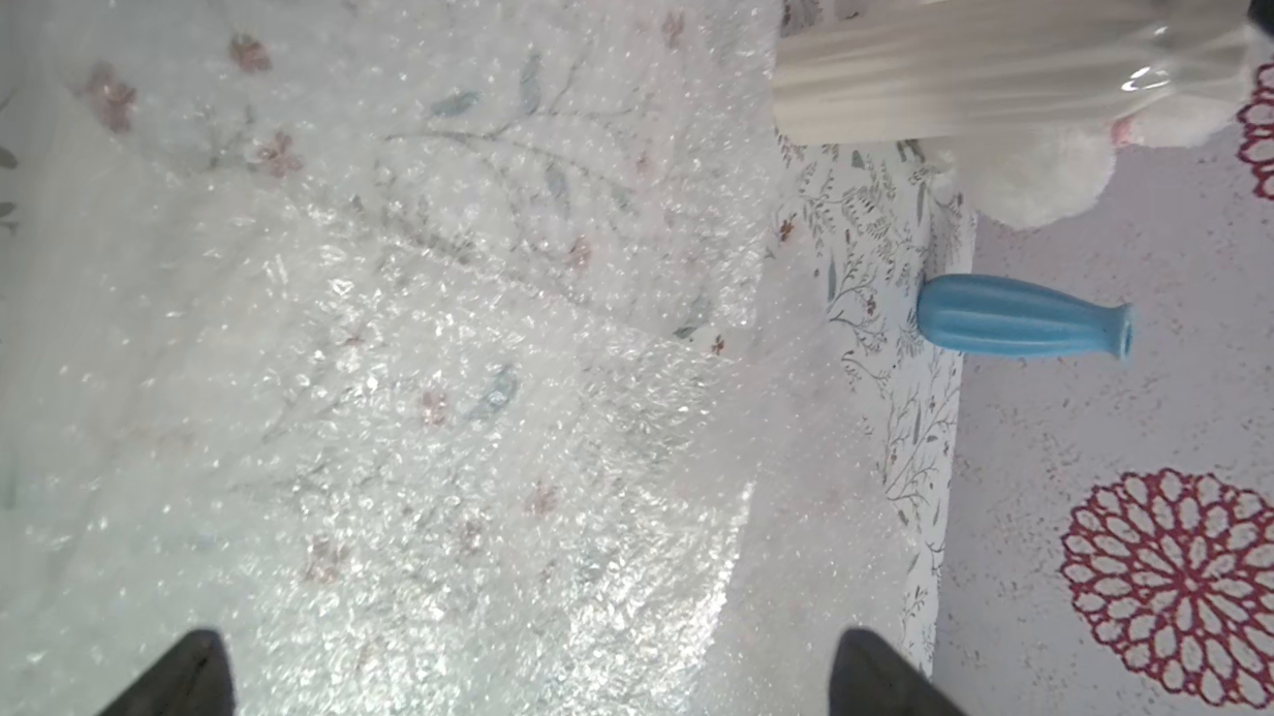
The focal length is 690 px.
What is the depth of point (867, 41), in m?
0.34
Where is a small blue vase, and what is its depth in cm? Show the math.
Location: (984, 314)
Edges: (1020, 358), (1028, 283)
Size in pixels = √((1028 - 1020)² + (358 - 283)²) = 75 px
True size ≈ 5.2 cm
Distance = focal length × true size / size in pixels = 690 × 5.2 / 75 = 47.8 cm
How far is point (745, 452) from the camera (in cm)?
35.9
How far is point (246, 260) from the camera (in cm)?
18.2
